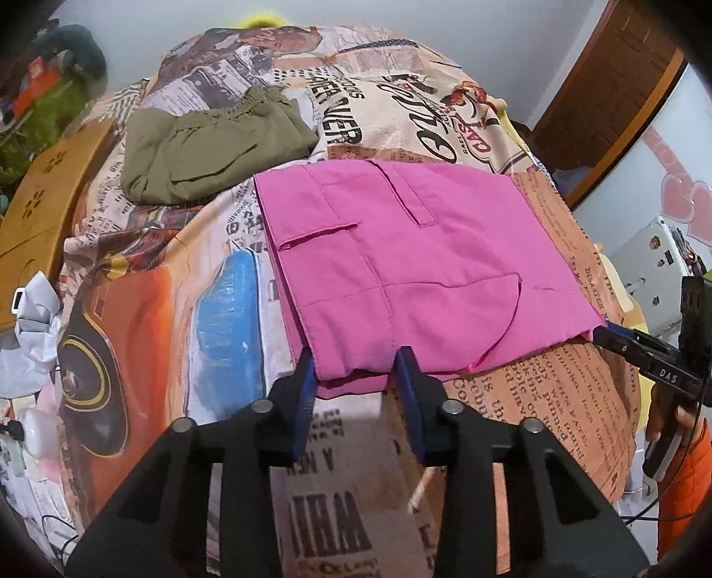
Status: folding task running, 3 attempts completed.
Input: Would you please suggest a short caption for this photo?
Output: Gripper handling a folded garment
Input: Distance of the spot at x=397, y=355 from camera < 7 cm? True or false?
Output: False.
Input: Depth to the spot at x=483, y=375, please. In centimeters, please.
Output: Approx. 13.4 cm.
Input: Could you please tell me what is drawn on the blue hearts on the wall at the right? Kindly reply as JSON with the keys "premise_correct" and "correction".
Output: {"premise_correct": false, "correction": "The hearts on the wall are pink, not blue."}
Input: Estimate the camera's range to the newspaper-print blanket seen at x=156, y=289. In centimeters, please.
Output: Approx. 21.3 cm.
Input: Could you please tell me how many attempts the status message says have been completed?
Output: 3 attempts
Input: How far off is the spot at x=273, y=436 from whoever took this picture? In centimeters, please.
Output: Approx. 6.9 cm.
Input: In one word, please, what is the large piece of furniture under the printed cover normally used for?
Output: Sleeping
